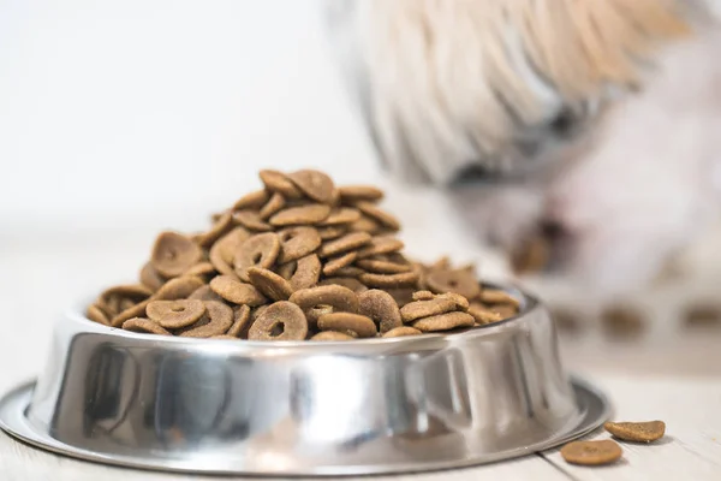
Could you tell me how long the ring-shaped kibble @ (326, 298) is in the real world (mm)? 16 millimetres
depth from camera for the ring-shaped kibble @ (326, 298)
Measure in mm. 310 millimetres
